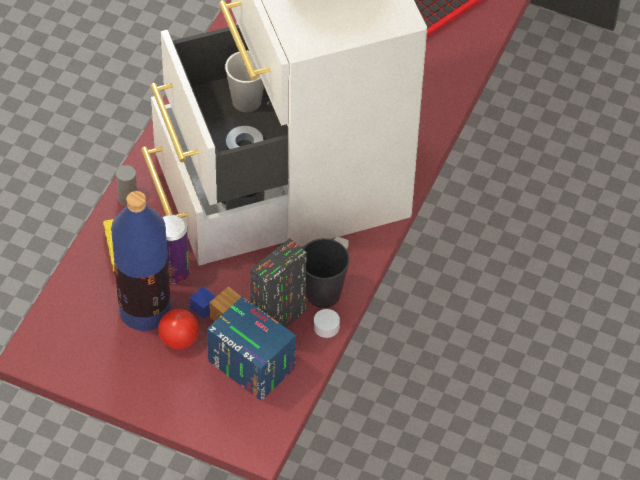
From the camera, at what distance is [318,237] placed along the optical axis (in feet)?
12.873

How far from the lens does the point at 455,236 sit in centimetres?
502.1

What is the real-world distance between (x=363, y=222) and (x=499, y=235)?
1.138 metres

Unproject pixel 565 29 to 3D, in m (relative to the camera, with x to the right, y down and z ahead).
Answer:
(0.582, -0.499, 5.383)

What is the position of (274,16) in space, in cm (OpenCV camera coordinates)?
(-7.2, -35.2, 358.0)

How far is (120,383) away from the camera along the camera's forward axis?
12.330 feet

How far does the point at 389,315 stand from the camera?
4894mm

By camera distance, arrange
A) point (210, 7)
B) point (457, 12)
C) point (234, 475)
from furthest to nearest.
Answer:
point (210, 7) > point (234, 475) > point (457, 12)

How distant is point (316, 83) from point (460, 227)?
150.2 cm

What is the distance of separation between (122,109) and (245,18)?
1544 millimetres

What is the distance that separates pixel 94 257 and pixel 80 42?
4.985 ft

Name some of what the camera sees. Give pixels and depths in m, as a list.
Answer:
- bottle (141, 264): 3.664 m
- box (251, 348): 3.684 m

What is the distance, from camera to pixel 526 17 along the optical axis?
5.404 metres

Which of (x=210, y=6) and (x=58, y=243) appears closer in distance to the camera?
(x=58, y=243)

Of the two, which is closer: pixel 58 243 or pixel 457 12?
pixel 457 12

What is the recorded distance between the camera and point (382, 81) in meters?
3.637

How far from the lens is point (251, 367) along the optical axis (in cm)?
368.3

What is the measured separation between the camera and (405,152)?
12.505 ft
